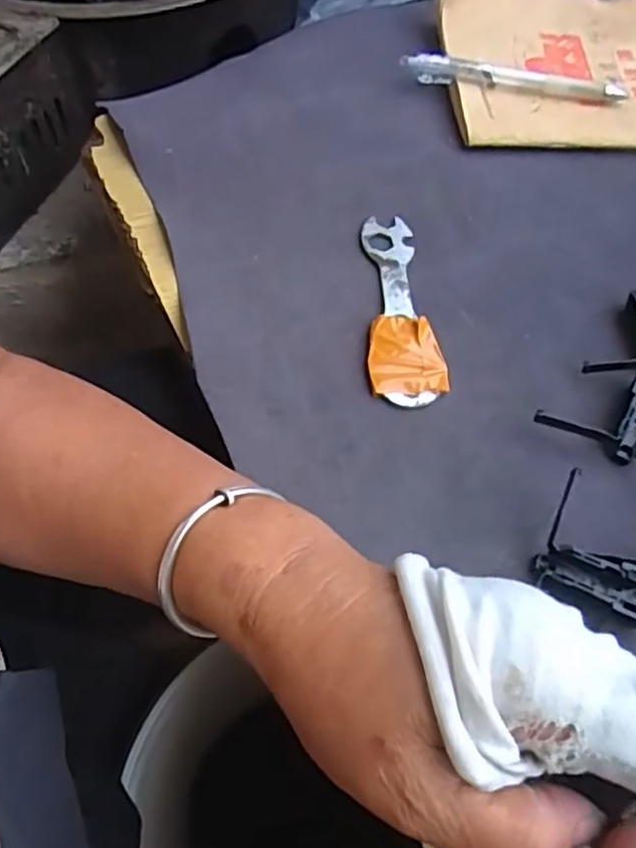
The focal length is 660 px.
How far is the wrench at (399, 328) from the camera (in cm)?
35.0
